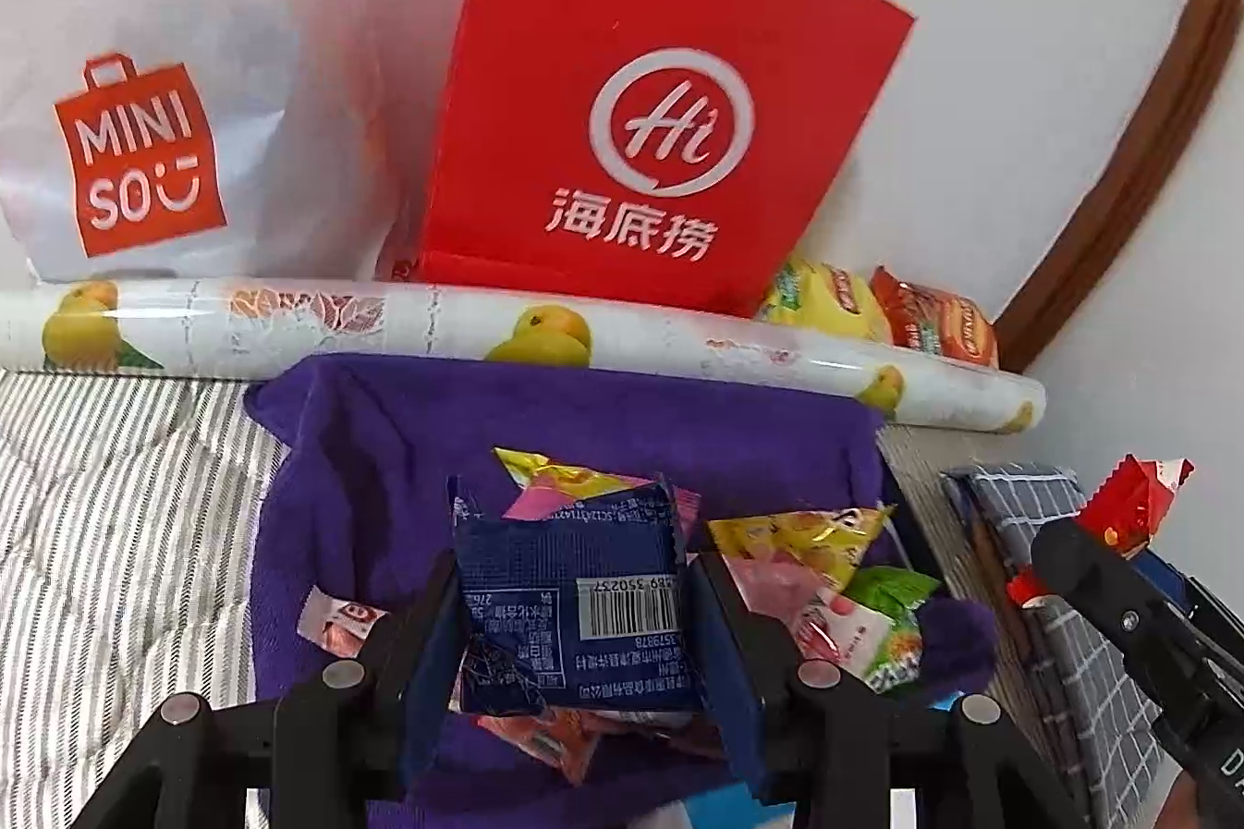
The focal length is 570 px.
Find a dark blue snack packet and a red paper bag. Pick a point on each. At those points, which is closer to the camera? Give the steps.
Dark blue snack packet: at (570, 598), depth ≈ 10.4 cm
Red paper bag: at (663, 90), depth ≈ 23.9 cm
Depths: 10.4 < 23.9
Answer: dark blue snack packet
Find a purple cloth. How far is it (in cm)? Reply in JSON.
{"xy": [355, 519], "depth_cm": 21.2}
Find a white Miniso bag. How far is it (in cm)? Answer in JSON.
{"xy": [175, 77], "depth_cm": 15.8}
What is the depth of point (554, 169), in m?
0.27
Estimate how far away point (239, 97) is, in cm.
17.8
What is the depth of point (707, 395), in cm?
31.6
